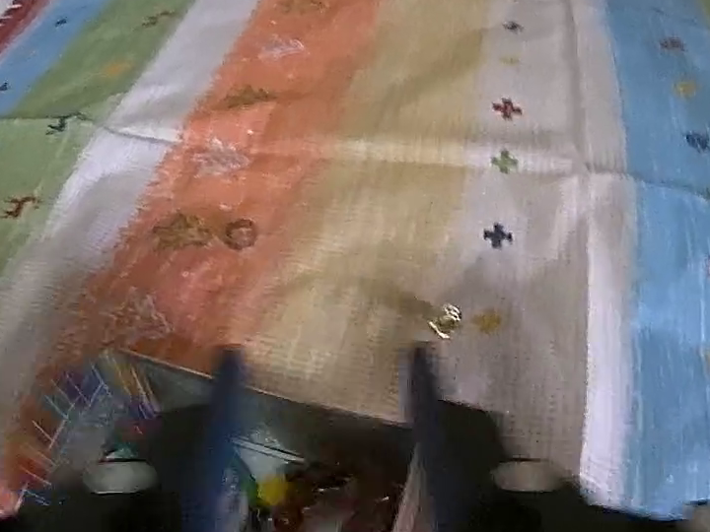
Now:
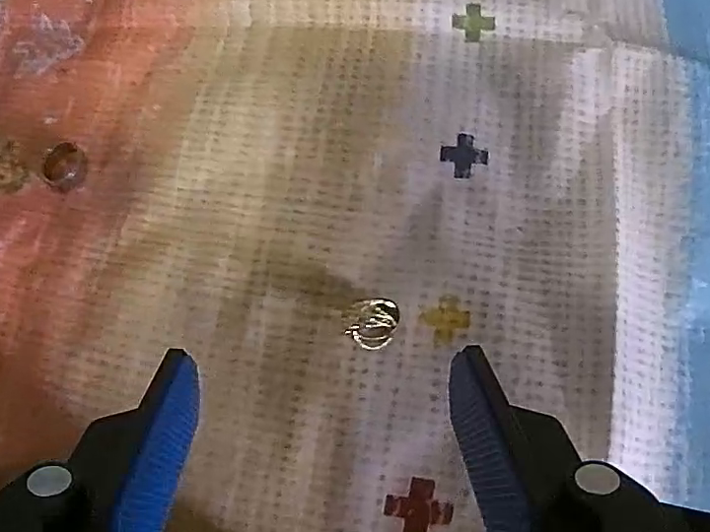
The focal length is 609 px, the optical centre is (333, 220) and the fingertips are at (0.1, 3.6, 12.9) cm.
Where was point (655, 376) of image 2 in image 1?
[616, 358]
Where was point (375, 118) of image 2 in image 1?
[444, 215]
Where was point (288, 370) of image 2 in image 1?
[392, 349]
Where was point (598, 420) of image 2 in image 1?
[579, 378]
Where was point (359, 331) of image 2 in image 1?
[435, 327]
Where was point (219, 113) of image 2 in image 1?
[348, 209]
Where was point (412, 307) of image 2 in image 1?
[466, 314]
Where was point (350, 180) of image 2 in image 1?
[429, 249]
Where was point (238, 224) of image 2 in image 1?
[361, 270]
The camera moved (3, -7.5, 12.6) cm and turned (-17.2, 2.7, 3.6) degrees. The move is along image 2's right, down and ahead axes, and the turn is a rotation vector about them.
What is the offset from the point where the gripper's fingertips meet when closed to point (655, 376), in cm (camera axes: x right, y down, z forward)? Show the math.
Same point in image 1: (616, 358)
Lens distortion: significant, but it mostly cancels in the depth
Corrected for the turn = (616, 358) rotated by (17.2, -2.7, -3.6) degrees = (579, 156)
Disparity in y = 156 - 376 = -220 px
Pixels from centre = 156 - 220 = -64 px
Depth = (focal length * move down - pixels from centre * move ahead) / disparity = (609 * (-7.5) - (-64) * 12.6) / (-220) = (-4567.5 - (-806.4)) / (-220) = -3761.1 / (-220) = 17.1 cm
Right of the camera: about 10.3 cm
Down from the camera: about 5.0 cm
From the fingertips = (right, down, depth) - fingertips = (10.3, 5.0, 17.1) - (0.1, 3.6, 12.9) = (10.2, 1.4, 4.2) cm
Between the fingers? no
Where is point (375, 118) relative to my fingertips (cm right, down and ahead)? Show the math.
Same point in image 1: (444, 215)
Lens distortion: small
Corrected for the turn = (444, 215) rotated by (17.2, -2.7, -3.6) degrees = (413, 20)
Disparity in y = 20 - 118 = -98 px
Pixels from centre = 20 - 220 = -200 px
Depth = (focal length * move down - pixels from centre * move ahead) / disparity = (609 * (-7.5) - (-200) * 12.6) / (-98) = (-4567.5 - (-2520)) / (-98) = -2047.5 / (-98) = 20.9 cm
Right of the camera = (x - centre x) * depth / focal length = (375 - 333) * 20.9 / 609 = 1.4 cm
Down from the camera = (y - centre y) * depth / focal length = (118 - 220) * 20.9 / 609 = -3.5 cm
From the fingertips = (right, down, depth) - fingertips = (1.4, -3.5, 20.9) - (0.1, 3.6, 12.9) = (1.3, -7.1, 8.0) cm
Between the fingers? no
